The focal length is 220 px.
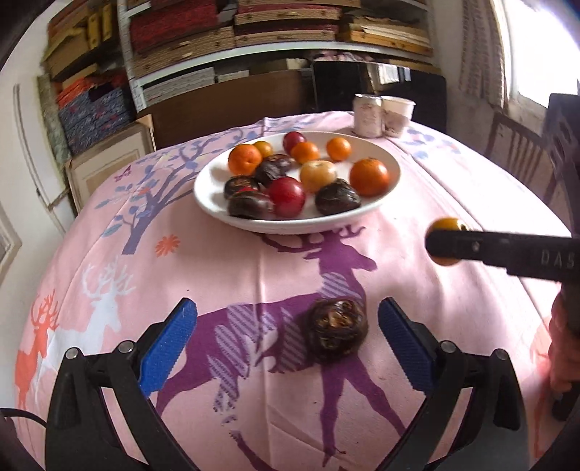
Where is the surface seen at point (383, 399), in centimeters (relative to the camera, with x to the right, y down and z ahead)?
(5.9, 9.7, 10.0)

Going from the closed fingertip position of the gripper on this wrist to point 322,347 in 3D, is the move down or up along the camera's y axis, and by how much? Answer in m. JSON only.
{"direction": "down", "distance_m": 0.029}

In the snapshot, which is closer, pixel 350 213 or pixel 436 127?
pixel 350 213

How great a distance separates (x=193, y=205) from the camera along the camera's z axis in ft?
0.90

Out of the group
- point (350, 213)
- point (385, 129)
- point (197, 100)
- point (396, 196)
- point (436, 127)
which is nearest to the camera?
point (350, 213)

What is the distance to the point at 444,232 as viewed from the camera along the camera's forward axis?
4.63 inches

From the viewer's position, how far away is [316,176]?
23.1cm

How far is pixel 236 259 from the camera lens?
199mm

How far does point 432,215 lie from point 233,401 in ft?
0.85

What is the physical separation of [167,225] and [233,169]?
0.375 ft

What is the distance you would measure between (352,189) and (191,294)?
0.576ft

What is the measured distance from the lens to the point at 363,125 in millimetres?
399

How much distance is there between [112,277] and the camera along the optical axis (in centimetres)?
19.3

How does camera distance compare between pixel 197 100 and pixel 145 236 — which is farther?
pixel 197 100

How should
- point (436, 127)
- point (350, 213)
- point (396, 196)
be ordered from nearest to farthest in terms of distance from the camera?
point (350, 213), point (396, 196), point (436, 127)

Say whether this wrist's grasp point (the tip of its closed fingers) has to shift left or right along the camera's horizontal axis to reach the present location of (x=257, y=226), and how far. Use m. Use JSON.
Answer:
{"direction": "left", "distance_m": 0.023}

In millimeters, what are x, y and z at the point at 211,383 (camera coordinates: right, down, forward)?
(-50, 96, 119)

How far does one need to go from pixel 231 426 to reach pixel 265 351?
0.193 feet

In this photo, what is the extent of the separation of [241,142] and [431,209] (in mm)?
387

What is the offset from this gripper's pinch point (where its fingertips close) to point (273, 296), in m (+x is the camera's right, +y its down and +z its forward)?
(-0.010, 0.010, 0.037)

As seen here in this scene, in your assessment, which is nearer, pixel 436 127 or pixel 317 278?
pixel 317 278

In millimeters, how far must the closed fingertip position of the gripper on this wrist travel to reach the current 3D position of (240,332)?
50

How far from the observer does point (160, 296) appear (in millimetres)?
174

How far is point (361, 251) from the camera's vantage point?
0.19 metres

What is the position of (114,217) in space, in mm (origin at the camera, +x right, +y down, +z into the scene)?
(-288, -35, 290)

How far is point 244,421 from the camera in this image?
0.327ft

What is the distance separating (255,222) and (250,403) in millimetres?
133
